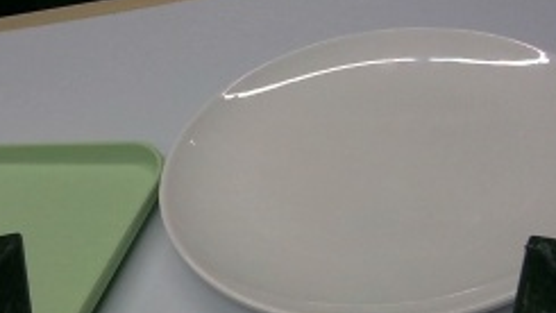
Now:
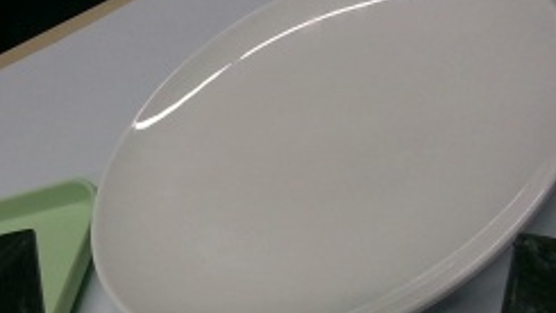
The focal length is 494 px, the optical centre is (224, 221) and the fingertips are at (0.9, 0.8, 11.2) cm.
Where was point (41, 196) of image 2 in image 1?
[95, 150]
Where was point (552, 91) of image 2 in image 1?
out of view
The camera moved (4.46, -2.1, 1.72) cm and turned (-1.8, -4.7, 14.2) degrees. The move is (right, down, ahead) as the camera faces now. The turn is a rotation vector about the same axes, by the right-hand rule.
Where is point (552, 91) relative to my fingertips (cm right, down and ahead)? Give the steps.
Same point in image 1: out of view, so can't triangulate
Estimated depth ~ 15.7 cm
Right of the camera = (x - centre x) * depth / focal length = (552 - 224) * 15.7 / 494 = 10.4 cm
Down from the camera = (y - centre y) * depth / focal length = (91 - 221) * 15.7 / 494 = -4.1 cm
Offset = (right, down, depth) - fingertips = (10.4, -4.1, 15.7) - (0.9, 0.8, 11.2) = (9.5, -4.9, 4.5) cm
If I closed now, would that point be between the fingertips? no
